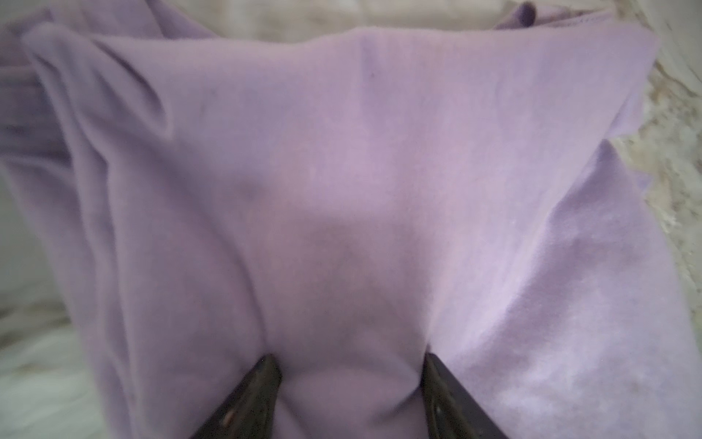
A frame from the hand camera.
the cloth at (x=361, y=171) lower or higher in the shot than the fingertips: Higher.
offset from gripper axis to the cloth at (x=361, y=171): 0.006 m right / 0.066 m up.
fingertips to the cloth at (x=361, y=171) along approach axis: 0.026 m.
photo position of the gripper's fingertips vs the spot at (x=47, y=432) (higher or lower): Higher.
